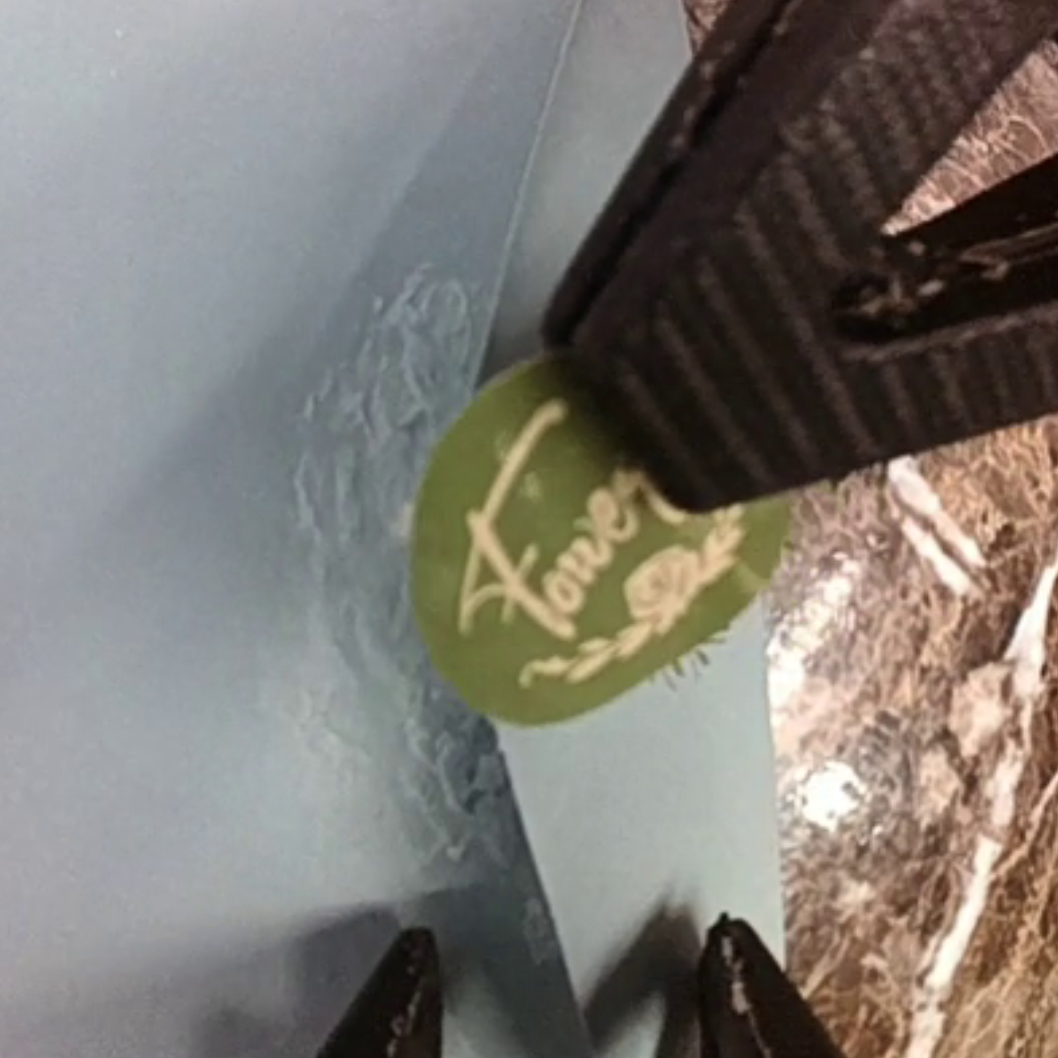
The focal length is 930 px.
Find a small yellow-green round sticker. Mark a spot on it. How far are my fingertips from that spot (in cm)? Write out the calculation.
Where the fingertips would meet: pixel (575, 963), depth ≈ 9.2 cm
Small yellow-green round sticker: pixel (566, 585), depth ≈ 6.2 cm
Ahead = object depth - fingertip depth = 6.2 - 9.2 = -3.0 cm
Right of the fingertips ≈ -0.2 cm
Down from the fingertips ≈ -4.7 cm
Distance = √(ahead² + right² + down²) = √((-3.0)² + (-0.2)² + (-4.7)²) = 5.6 cm
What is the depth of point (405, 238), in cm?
11.4
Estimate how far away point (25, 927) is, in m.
0.084
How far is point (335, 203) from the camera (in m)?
0.112
